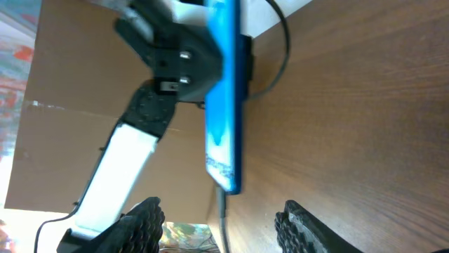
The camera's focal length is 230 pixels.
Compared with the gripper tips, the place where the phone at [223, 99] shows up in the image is higher.
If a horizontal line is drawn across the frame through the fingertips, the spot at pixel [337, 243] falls below it.
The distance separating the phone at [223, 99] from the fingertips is 2.8 in.
